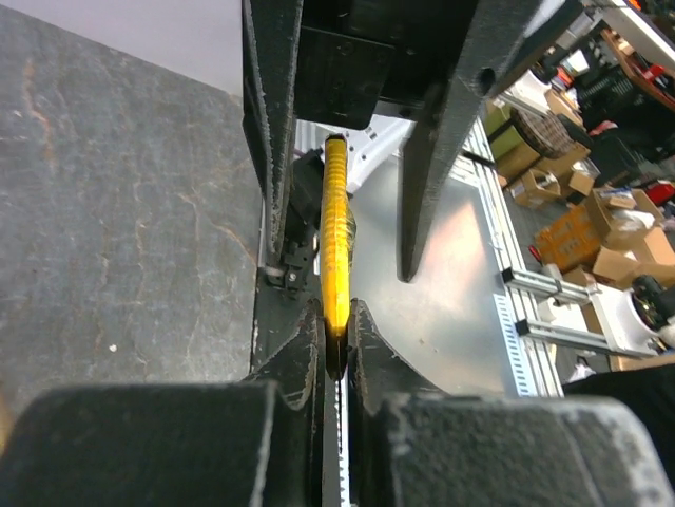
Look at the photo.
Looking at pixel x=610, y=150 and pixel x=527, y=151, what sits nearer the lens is pixel x=527, y=151.
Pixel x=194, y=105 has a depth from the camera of 0.656 metres.
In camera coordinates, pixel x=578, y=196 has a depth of 2.910 metres.
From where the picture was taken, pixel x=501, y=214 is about 0.954 metres away.
